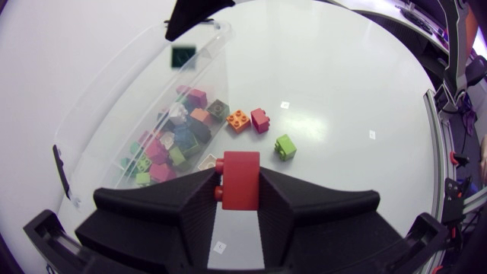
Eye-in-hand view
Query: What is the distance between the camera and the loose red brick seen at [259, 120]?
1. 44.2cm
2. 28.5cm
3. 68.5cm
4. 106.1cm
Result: 2.
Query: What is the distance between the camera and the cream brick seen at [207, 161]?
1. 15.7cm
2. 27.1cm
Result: 2.
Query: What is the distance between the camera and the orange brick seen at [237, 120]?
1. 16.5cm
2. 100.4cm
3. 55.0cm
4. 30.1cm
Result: 4.
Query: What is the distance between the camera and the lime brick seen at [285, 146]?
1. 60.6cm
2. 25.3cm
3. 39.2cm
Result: 2.
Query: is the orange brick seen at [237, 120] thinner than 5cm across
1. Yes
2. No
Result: 1.
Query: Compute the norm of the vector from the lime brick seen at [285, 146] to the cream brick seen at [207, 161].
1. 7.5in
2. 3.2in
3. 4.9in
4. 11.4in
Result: 3.
